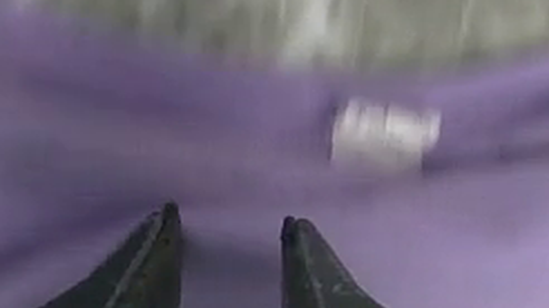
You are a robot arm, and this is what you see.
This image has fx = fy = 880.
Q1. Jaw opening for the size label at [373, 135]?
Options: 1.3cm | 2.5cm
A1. 1.3cm

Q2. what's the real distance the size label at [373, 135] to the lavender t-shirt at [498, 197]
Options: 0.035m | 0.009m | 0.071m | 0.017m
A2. 0.035m

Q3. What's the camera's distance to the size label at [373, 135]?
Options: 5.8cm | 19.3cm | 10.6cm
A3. 19.3cm

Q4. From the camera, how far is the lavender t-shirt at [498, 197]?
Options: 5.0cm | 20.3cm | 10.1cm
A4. 20.3cm

